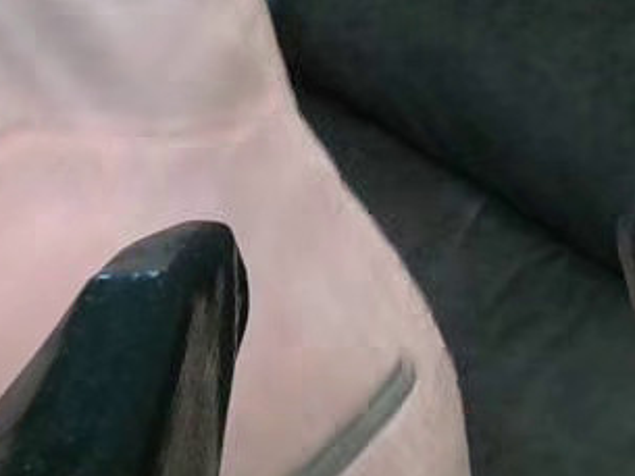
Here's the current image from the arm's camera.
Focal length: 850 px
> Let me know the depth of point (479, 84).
19.7 inches
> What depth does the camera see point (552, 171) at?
19.0 inches
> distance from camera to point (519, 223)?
20.2 inches
